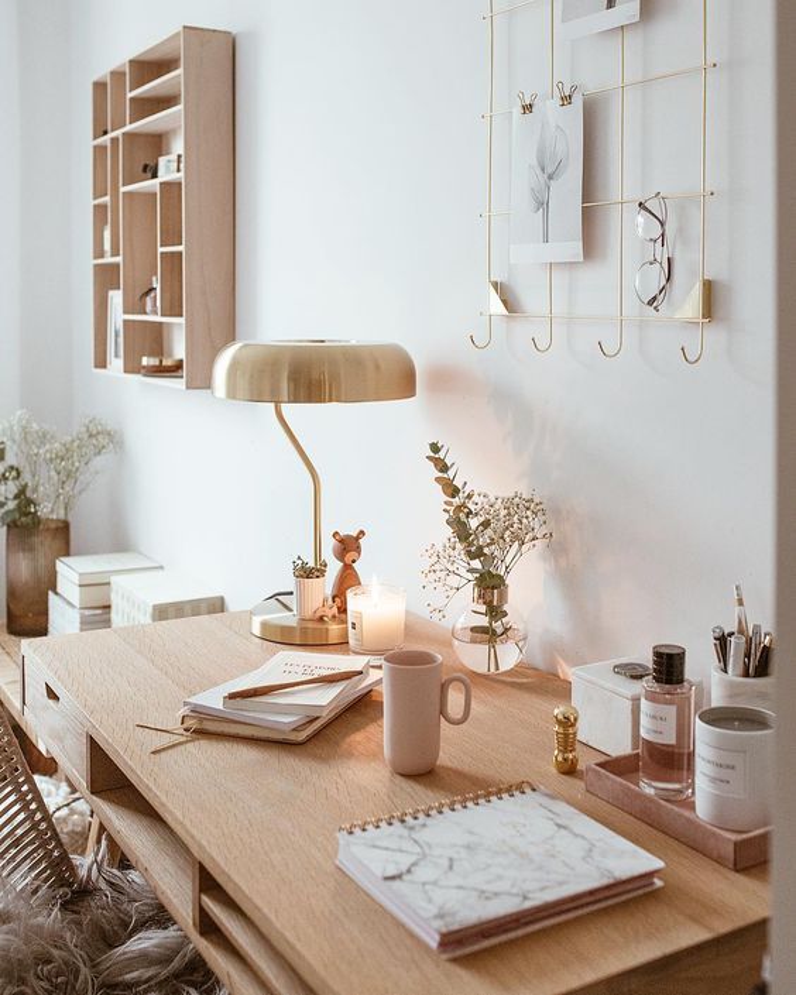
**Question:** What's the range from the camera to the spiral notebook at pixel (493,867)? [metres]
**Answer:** 1.300

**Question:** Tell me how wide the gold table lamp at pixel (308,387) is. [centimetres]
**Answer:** 20.8

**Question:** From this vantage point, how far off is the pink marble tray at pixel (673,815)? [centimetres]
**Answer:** 138.5

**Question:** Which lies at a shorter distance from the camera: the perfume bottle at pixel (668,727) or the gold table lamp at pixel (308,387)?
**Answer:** perfume bottle

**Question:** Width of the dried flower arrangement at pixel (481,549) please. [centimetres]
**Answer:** 12.5

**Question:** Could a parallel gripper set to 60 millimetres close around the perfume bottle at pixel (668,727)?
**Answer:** Yes

